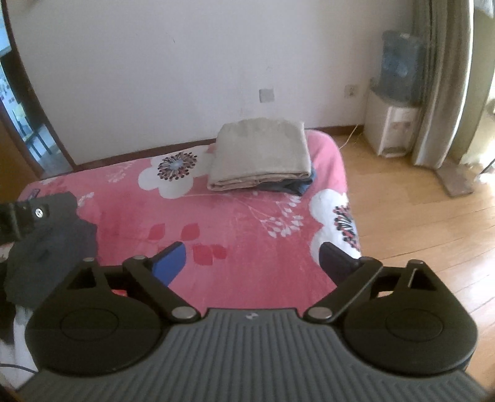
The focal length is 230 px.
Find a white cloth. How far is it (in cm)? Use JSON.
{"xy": [256, 151], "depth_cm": 53.2}
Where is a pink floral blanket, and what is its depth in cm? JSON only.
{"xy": [251, 245], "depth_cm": 43.4}
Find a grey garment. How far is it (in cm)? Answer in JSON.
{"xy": [71, 240], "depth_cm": 38.3}
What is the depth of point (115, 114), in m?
1.270
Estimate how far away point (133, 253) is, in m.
0.455
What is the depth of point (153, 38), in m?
0.942
